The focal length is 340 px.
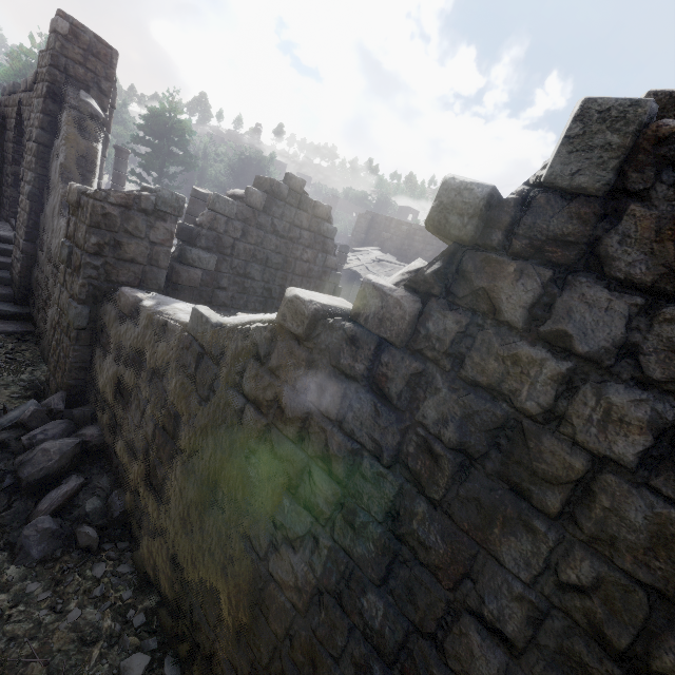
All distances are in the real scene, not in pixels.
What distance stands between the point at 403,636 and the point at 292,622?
3.78 feet

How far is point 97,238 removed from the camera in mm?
5531

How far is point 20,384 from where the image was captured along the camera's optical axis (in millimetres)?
7090

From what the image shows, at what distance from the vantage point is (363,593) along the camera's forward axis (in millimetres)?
2553

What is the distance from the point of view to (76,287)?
19.0 feet

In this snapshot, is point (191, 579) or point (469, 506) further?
point (191, 579)

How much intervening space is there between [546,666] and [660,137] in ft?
8.93

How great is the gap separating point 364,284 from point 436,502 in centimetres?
161

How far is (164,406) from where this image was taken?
4.54 metres

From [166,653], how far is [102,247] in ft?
19.0

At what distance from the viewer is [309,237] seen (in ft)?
30.8

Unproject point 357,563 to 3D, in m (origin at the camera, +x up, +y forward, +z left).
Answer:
(-1.74, 2.60, -0.15)

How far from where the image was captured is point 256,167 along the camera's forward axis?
4816 cm

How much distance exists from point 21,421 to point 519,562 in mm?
7295

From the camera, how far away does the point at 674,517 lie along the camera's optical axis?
1508 mm

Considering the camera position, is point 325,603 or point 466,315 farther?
point 325,603

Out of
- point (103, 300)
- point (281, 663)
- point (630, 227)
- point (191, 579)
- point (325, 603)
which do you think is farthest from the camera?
point (103, 300)

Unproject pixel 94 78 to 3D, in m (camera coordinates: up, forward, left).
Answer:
(6.70, 8.73, 6.29)

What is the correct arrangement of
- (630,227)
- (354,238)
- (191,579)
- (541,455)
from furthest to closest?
(354,238) → (191,579) → (541,455) → (630,227)

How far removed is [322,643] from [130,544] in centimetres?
359

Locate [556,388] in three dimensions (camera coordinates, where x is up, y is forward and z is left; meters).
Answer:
(-0.27, 1.81, -1.17)

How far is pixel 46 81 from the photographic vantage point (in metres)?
8.20

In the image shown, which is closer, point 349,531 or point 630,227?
point 630,227
